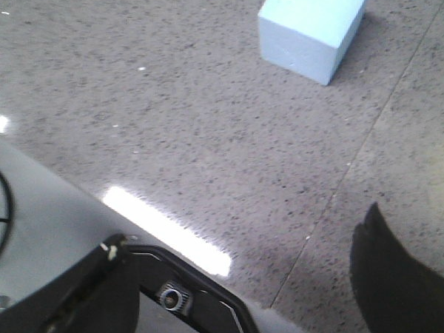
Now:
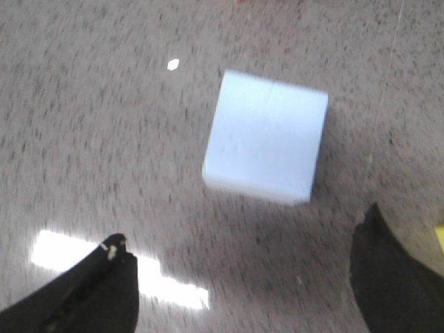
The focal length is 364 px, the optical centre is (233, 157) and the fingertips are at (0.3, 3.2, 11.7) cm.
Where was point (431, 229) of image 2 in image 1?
out of view
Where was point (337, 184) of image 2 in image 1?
[373, 79]
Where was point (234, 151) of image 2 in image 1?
[286, 4]
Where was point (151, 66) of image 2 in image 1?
out of view
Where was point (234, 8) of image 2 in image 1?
out of view
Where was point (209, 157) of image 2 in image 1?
[266, 5]
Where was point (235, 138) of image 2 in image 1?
out of view
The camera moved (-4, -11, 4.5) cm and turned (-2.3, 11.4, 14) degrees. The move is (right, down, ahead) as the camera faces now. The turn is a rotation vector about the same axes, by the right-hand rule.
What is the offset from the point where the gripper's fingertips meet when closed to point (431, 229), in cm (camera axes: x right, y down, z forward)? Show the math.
Match in image 1: out of view, so can't triangulate
Estimated depth ≈ 25.2 cm
Right of the camera = (x - centre x) × depth / focal length = (431 - 233) × 25.2 / 364 = 13.7 cm
Down from the camera = (y - centre y) × depth / focal length = (229 - 157) × 25.2 / 364 = 5.0 cm
Offset = (right, down, depth) - fingertips = (13.7, 5.0, 25.2) - (0.3, 3.2, 11.7) = (13.4, 1.8, 13.5) cm
Would the fingertips close on that exact spot? no
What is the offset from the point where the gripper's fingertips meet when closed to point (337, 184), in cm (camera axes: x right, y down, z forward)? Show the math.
Match in image 1: (373, 79)
Lens distortion: small
Corrected for the turn = (373, 79) rotated by (2.3, -11.4, -14) degrees = (273, 46)
Parallax in y = 46 - 184 = -138 px
Pixels from centre = 46 - 157 = -111 px
Depth = (focal length × move down - pixels from centre × move ahead) / parallax = (364 × (-11) - (-111) × 4.5) / (-138) = (-4004 - (-499.5)) / (-138) = -3504.5 / (-138) = 25.4 cm
Right of the camera = (x - centre x) × depth / focal length = (337 - 233) × 25.4 / 364 = 7.3 cm
Down from the camera = (y - centre y) × depth / focal length = (184 - 157) × 25.4 / 364 = 1.9 cm
Offset = (right, down, depth) - fingertips = (7.3, 1.9, 25.4) - (0.3, 3.2, 11.7) = (7.0, -1.3, 13.7) cm
Would the fingertips close on that exact spot? no
